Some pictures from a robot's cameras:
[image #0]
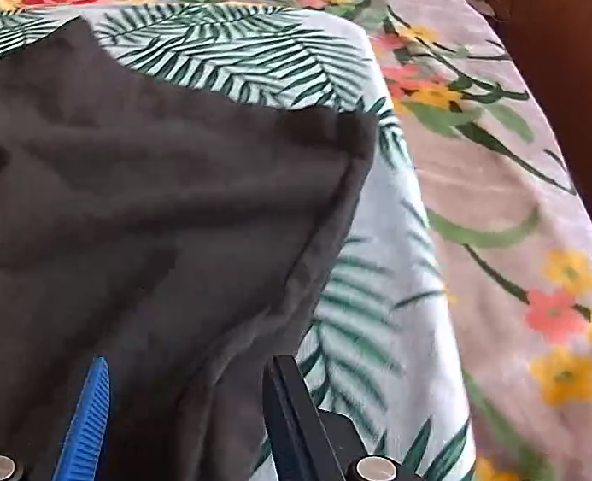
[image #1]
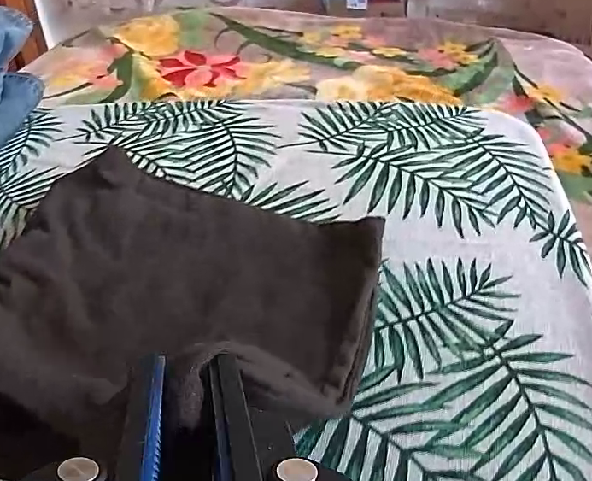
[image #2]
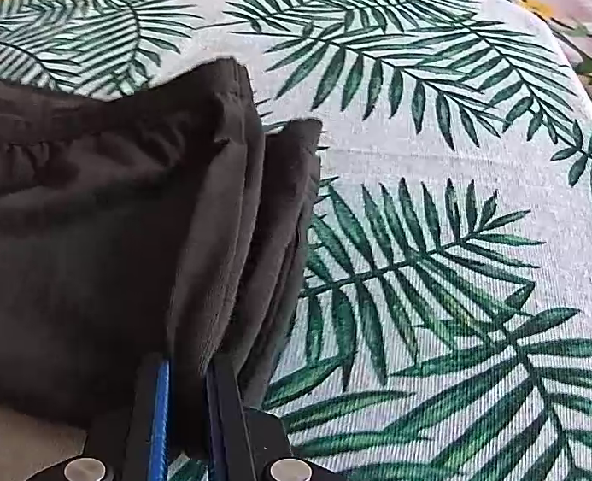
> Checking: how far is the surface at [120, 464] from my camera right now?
8.2 centimetres
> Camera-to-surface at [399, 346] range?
15.5 centimetres
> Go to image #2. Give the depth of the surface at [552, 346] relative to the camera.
15.5 centimetres
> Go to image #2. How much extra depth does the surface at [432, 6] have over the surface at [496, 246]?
13.0 centimetres
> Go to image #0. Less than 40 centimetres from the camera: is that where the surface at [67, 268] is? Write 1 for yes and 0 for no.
1
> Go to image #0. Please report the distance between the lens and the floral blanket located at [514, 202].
69.7 centimetres
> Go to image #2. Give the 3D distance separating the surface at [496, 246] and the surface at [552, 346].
4.3 centimetres
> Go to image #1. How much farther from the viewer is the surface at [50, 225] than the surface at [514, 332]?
5.1 centimetres
